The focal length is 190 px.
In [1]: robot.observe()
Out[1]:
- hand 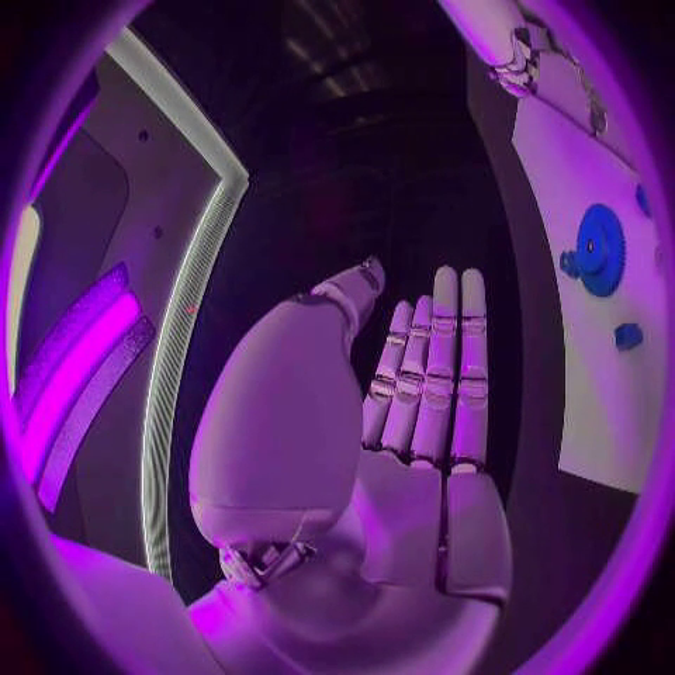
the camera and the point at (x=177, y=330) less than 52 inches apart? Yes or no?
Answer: yes
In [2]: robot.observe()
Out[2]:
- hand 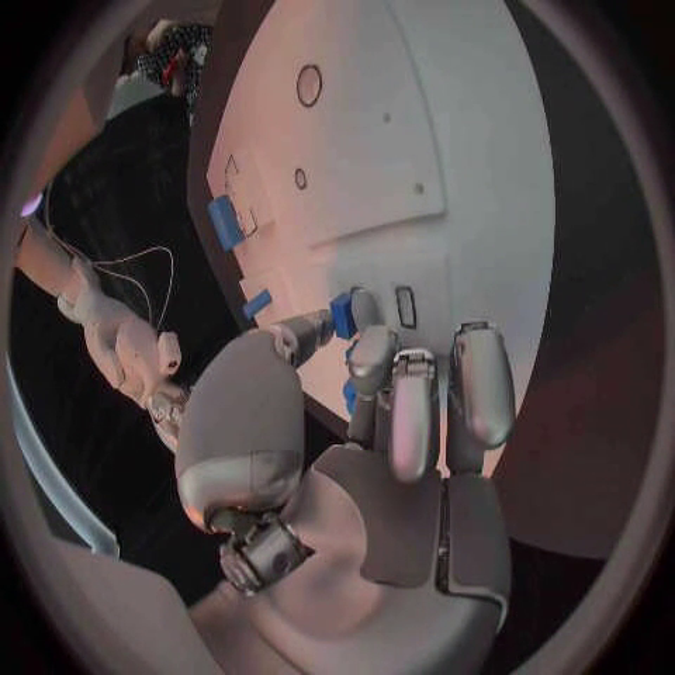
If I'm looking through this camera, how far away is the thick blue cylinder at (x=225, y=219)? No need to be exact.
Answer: The thick blue cylinder at (x=225, y=219) has a depth from the camera of 8 inches.
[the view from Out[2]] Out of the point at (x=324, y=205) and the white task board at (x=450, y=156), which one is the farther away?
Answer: Given the point at (x=324, y=205) and the white task board at (x=450, y=156), the farther one from the lens is the point at (x=324, y=205).
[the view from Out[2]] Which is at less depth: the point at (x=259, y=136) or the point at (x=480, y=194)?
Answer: Weighing the point at (x=259, y=136) against the point at (x=480, y=194) for camera distance, the nearer is the point at (x=480, y=194).
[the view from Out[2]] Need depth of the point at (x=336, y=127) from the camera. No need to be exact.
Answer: The distance from the camera to the point at (x=336, y=127) is 3 inches.
